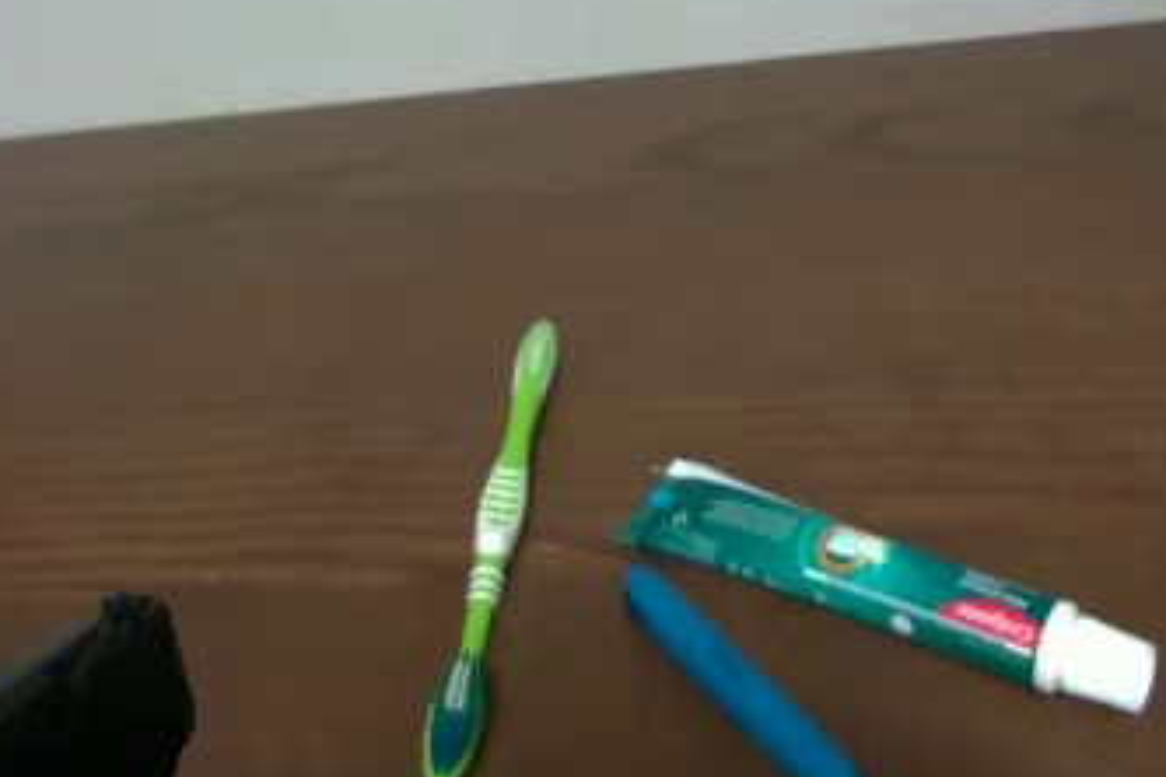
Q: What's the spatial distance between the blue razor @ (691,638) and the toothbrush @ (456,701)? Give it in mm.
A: 59 mm.
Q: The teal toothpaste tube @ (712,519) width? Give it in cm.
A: 2.1 cm.
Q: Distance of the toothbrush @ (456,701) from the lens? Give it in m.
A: 0.276 m.
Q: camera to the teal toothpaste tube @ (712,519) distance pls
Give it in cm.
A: 31.6 cm.
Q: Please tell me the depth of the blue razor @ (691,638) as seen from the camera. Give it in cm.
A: 28.0 cm.
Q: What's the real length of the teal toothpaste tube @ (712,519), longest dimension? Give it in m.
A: 0.140 m.
